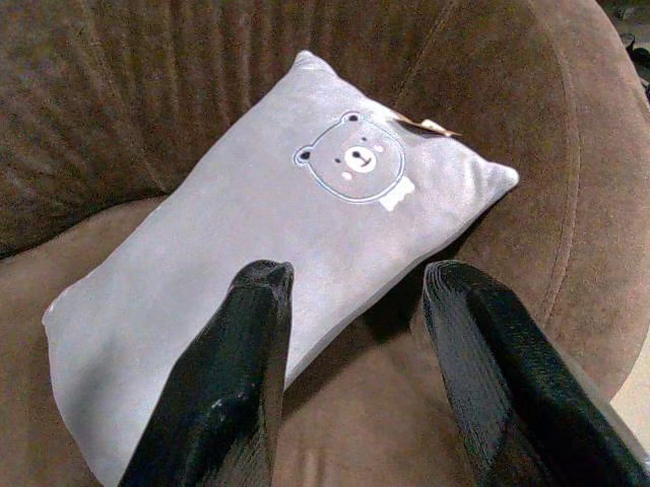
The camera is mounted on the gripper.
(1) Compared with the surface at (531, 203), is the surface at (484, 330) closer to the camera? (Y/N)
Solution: Y
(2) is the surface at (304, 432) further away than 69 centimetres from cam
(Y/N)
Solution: N
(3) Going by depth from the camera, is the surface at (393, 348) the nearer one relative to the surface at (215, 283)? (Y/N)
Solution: N
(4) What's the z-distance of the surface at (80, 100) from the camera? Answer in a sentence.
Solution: The distance between the camera and the surface at (80, 100) comes out to 54.1 centimetres.
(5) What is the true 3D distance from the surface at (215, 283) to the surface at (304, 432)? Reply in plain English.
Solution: Straight-line distance, the surface at (215, 283) to the surface at (304, 432): 19.3 centimetres.
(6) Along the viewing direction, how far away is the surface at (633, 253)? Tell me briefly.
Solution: The surface at (633, 253) is at a depth of 31.0 centimetres.
